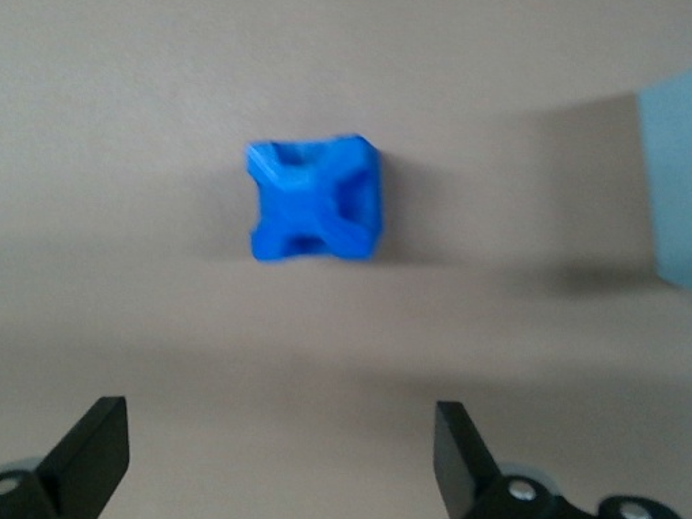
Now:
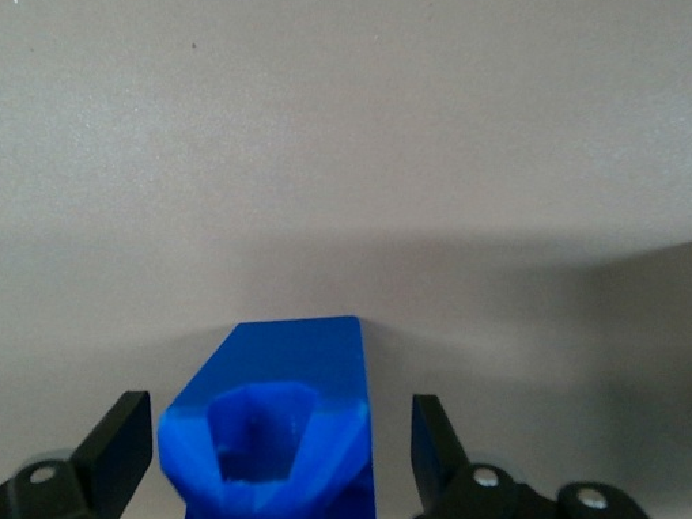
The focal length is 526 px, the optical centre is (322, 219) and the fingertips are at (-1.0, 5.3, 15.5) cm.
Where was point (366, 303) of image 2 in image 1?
[370, 124]
